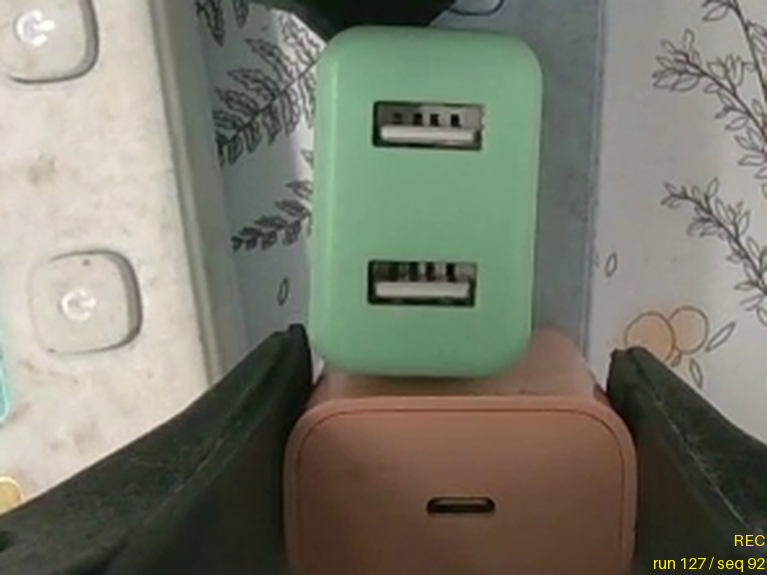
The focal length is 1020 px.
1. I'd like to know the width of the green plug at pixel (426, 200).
approximately 2.5 centimetres
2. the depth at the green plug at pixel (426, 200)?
approximately 11.4 centimetres
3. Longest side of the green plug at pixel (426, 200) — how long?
approximately 3.9 centimetres
